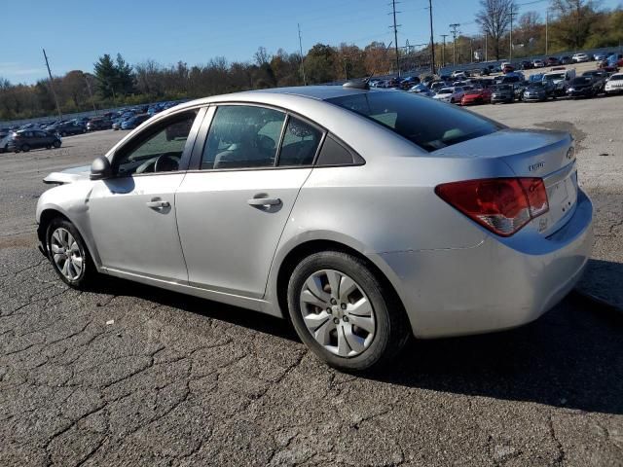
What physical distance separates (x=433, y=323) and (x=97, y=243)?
2896mm

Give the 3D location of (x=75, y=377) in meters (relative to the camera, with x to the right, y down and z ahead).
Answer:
(-1.49, 0.90, 3.30)

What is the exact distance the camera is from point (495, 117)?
83.1ft

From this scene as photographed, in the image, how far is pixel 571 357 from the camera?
9.78 ft

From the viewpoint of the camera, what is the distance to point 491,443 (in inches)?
92.4

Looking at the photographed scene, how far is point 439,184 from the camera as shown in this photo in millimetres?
2508

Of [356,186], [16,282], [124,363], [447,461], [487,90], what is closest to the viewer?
[447,461]

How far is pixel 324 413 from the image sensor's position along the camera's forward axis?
8.84 feet

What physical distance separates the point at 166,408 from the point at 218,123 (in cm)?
183

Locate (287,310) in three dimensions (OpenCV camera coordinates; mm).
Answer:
(-149, 482, 3262)

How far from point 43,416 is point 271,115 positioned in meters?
2.17

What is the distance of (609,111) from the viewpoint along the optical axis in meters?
21.1

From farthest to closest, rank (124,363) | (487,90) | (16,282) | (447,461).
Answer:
(487,90) → (16,282) → (124,363) → (447,461)

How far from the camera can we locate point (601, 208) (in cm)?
585

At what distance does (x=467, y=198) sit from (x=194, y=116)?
2082 millimetres

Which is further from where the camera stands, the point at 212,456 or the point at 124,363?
the point at 124,363

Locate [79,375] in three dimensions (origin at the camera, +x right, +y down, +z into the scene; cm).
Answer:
(-147, 90, 332)

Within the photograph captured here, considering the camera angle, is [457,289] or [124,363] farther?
[124,363]

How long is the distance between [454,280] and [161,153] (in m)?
2.63

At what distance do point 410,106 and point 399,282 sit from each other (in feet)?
4.54

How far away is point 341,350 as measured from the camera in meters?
2.96

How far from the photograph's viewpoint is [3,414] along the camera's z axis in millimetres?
2955

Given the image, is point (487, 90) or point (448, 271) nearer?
point (448, 271)
